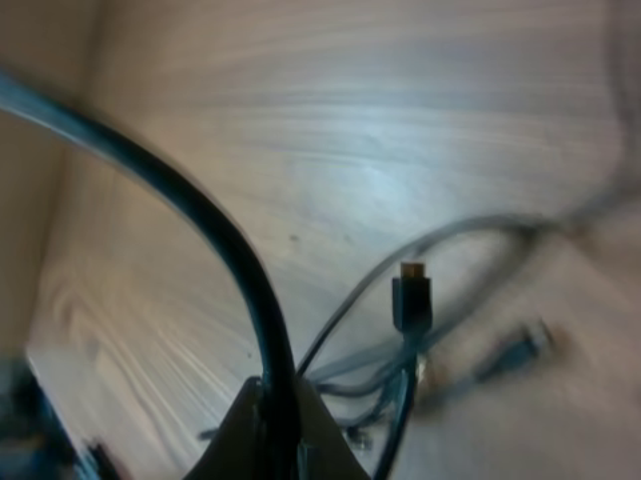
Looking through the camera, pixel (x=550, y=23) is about 27.5 centimetres away.
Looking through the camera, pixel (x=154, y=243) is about 55.2 centimetres away.
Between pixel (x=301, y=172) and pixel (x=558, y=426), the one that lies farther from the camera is pixel (x=301, y=172).
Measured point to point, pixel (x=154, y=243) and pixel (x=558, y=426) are 47.3 centimetres apart.
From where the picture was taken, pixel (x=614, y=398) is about 23.4 centimetres away.
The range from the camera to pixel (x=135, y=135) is 62.5 centimetres.
